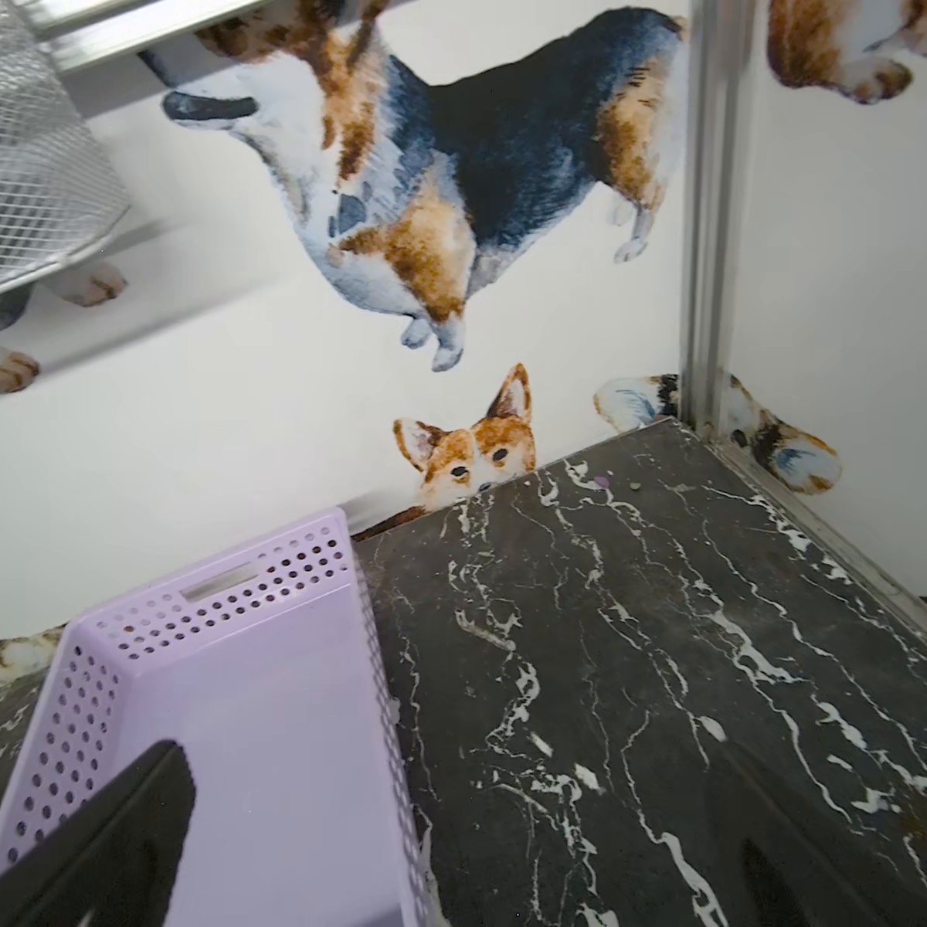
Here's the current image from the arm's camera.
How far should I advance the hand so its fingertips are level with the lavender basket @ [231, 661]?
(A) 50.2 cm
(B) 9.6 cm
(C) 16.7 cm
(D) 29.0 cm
D

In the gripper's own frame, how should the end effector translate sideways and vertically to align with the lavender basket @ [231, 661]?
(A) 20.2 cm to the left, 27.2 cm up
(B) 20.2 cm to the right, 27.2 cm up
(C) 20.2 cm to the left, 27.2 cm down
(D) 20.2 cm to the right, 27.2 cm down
C

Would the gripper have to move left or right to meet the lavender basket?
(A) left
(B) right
A

